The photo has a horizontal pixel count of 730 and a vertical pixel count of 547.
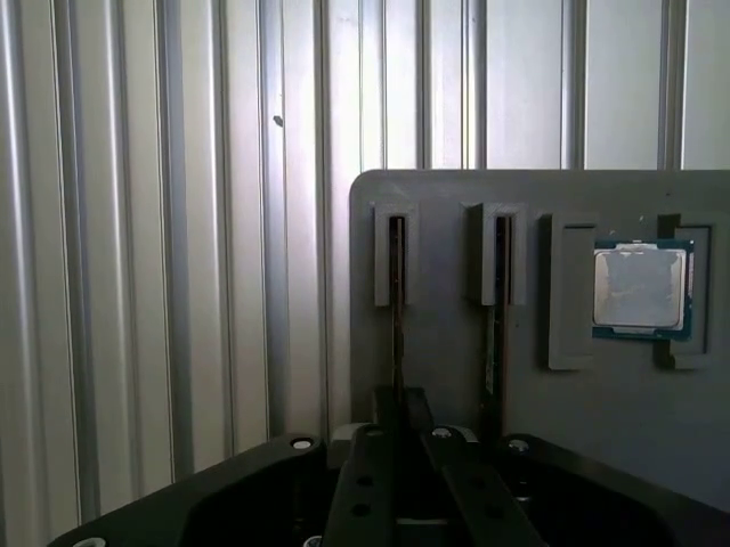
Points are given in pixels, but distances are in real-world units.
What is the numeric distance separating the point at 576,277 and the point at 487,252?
3.9 cm

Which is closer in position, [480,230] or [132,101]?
[480,230]

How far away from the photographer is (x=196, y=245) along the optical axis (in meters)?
0.179

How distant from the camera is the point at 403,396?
0.504 feet

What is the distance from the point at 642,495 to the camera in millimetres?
85

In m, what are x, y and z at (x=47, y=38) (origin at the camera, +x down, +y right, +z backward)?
(-0.094, -0.124, -0.174)

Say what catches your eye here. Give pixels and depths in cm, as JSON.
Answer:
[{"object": "ram", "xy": [397, 296], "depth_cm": 15.7}]

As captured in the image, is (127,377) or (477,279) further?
(127,377)

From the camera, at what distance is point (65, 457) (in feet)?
0.604

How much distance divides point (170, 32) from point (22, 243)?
0.103 metres

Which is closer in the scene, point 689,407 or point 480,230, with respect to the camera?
point 480,230

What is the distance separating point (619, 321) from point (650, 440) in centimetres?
5.2

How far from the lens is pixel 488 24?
17.4 cm

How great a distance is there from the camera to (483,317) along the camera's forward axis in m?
0.172

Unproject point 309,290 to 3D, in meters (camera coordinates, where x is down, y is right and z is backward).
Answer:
(0.004, -0.022, -0.180)

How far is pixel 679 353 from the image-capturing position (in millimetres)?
166

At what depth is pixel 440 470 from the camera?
9.4 cm

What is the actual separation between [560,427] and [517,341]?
39 millimetres
